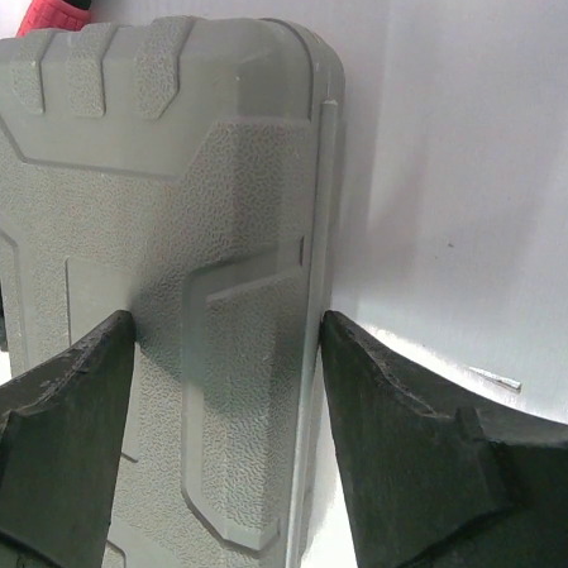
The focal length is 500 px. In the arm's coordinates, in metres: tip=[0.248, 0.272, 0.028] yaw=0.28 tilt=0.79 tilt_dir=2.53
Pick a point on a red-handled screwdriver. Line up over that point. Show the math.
Red-handled screwdriver: at (62, 0)
Spot straight below the gripper: (230, 321)
Error right in the image ~ -0.084 m
Error up in the image ~ 0.099 m
Image right, in the arm's axes = (cos(yaw), sin(yaw)) = (cos(0.28), sin(0.28)) = (0.961, 0.276)
Image up, in the arm's axes = (-sin(yaw), cos(yaw)) = (-0.276, 0.961)
Move = error right * image right + error up * image up = -0.084 * (0.961, 0.276) + 0.099 * (-0.276, 0.961) = (-0.108, 0.072) m
New position = tip + move = (0.248, 0.272) + (-0.108, 0.072) = (0.140, 0.344) m
Distance to move = sqrt((-0.108)**2 + 0.072**2) = 0.130 m
Already lined up (within 0.02 m)? 0.130 >= 0.02, so no
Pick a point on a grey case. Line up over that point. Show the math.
Grey case: at (163, 152)
Spot straight below the gripper: (230, 321)
Error right in the image ~ -0.005 m
Error up in the image ~ 0.051 m
Image right, in the arm's axes = (cos(yaw), sin(yaw)) = (cos(0.28), sin(0.28)) = (0.961, 0.276)
Image up, in the arm's axes = (-sin(yaw), cos(yaw)) = (-0.276, 0.961)
Move = error right * image right + error up * image up = -0.005 * (0.961, 0.276) + 0.051 * (-0.276, 0.961) = (-0.019, 0.048) m
New position = tip + move = (0.248, 0.272) + (-0.019, 0.048) = (0.229, 0.320) m
Distance to move = sqrt((-0.019)**2 + 0.048**2) = 0.052 m
Already lined up (within 0.02 m)? 0.052 >= 0.02, so no
